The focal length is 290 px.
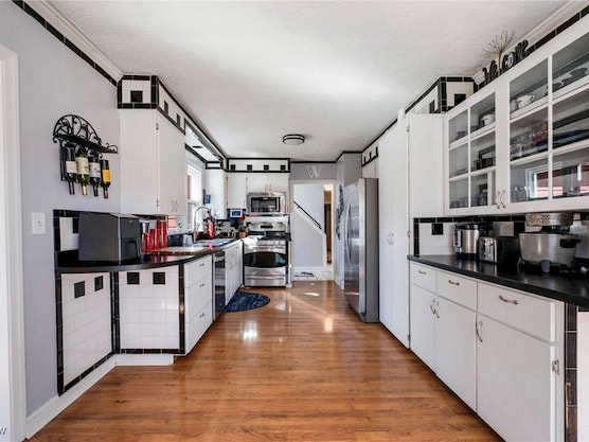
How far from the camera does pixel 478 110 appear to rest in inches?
91.4

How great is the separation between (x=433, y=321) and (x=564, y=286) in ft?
3.34

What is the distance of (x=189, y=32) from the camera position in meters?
1.96

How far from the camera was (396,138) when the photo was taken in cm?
288

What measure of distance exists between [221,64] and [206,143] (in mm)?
2000

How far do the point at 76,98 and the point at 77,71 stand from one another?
0.19m

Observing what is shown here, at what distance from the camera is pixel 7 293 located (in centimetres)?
147

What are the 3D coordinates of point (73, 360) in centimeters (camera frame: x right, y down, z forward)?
(-148, 94, 193)

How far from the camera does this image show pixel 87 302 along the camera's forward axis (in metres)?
2.09

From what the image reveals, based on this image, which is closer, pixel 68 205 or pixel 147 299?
pixel 68 205

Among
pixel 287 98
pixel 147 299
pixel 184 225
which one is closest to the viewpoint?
pixel 147 299

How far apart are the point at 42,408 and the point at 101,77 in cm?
232

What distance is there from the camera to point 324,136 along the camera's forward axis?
4.42 m

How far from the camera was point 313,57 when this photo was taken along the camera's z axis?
2302 millimetres

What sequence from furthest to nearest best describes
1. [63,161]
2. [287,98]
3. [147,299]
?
[287,98], [147,299], [63,161]

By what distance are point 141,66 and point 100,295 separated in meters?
1.88

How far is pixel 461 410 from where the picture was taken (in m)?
1.86

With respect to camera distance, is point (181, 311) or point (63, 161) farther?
point (181, 311)

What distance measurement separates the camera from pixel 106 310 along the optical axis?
7.59ft

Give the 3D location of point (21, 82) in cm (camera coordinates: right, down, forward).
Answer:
(-150, -76, 157)

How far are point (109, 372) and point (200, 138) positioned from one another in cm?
287

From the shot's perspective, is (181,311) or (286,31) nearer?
(286,31)

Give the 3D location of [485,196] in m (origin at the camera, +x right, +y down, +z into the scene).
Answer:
(1.42, -0.18, 2.24)
